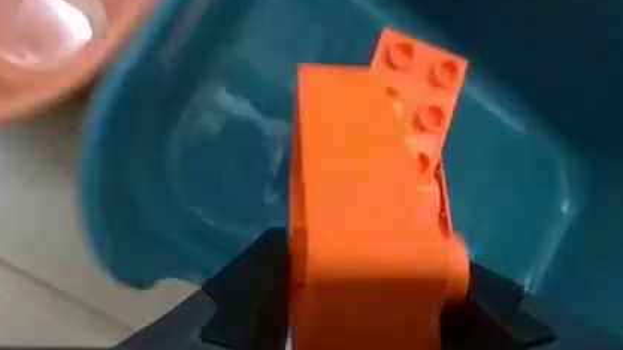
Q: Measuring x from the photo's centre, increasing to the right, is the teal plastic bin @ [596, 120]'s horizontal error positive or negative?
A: positive
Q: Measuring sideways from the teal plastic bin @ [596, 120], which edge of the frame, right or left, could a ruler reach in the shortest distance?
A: right
